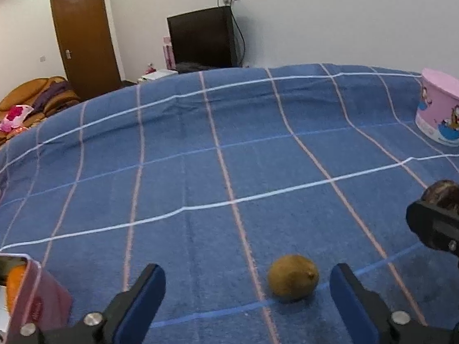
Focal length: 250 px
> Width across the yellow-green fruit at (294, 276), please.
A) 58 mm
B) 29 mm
B
